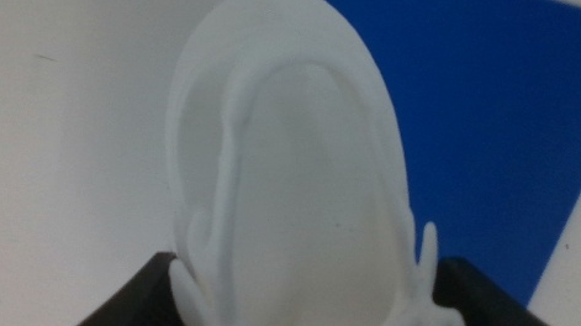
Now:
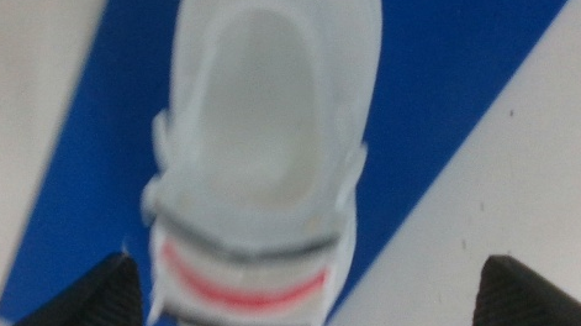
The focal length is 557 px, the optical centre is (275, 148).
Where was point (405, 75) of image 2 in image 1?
[474, 210]
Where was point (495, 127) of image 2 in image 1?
[557, 258]
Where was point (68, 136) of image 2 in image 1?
hidden
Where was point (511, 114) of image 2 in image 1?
[571, 247]
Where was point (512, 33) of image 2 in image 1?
[569, 179]
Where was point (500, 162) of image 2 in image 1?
[562, 289]
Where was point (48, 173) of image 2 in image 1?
hidden
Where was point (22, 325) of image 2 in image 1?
on the gripper
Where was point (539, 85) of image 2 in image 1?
out of view
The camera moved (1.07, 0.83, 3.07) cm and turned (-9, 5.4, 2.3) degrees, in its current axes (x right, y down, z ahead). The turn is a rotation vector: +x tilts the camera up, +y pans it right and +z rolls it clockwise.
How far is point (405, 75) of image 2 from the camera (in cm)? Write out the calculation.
Same point in image 1: (474, 210)
Lens distortion: small
Without the rotation = (474, 210) rotated by (9, -5.4, -2.3) degrees = (416, 115)
Shift in y = 115 - 75 = 40 px
Pixels from centre = 115 - 148 = -33 px
Depth = (focal length × move down - pixels from centre × move ahead) / shift = (557 × 0.83 - (-33) × 3.07) / 40 = (462.31 - (-101.31)) / 40 = 563.62 / 40 = 14.1 cm
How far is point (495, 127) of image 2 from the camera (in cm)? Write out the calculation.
Same point in image 1: (557, 258)
Lens distortion: small
Without the rotation = (557, 258) rotated by (9, -5.4, -2.3) degrees = (492, 157)
Shift in y = 157 - 127 = 30 px
Pixels from centre = 157 - 148 = 9 px
Depth = (focal length × move down - pixels from centre × move ahead) / shift = (557 × 0.83 - 9 × 3.07) / 30 = (462.31 - 27.63) / 30 = 434.68 / 30 = 14.5 cm
